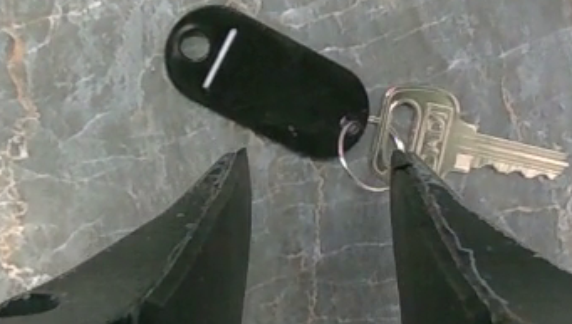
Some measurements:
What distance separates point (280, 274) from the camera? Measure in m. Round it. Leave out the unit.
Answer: 0.17
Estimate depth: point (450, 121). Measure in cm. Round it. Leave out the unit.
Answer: 18
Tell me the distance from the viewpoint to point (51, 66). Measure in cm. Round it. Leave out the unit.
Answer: 15
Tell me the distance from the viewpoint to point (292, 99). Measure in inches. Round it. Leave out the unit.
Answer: 6
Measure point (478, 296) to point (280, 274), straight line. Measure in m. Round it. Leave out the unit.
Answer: 0.10
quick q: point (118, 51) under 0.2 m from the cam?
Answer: yes
